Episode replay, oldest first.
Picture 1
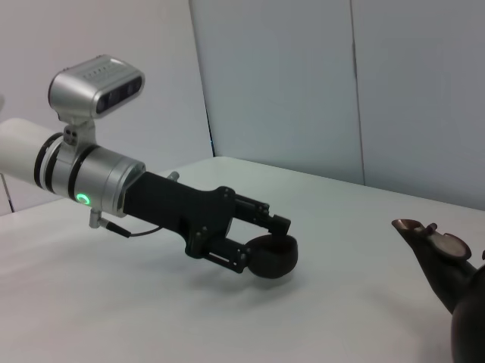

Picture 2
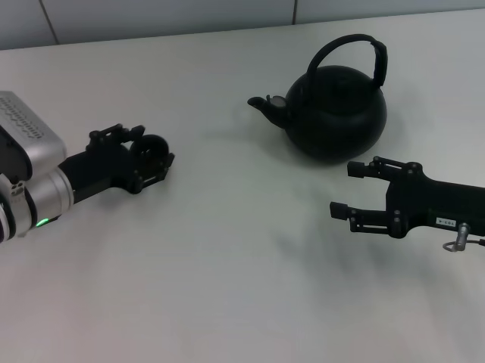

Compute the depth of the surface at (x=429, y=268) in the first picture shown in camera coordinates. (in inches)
roughly 11.8 in
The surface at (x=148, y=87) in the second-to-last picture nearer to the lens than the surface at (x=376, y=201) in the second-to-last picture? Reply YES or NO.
NO
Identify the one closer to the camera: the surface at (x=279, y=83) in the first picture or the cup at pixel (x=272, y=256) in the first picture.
the cup at pixel (x=272, y=256) in the first picture
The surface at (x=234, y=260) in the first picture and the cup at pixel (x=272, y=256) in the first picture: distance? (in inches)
roughly 1.5 in
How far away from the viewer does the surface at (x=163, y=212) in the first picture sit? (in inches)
roughly 15.8 in
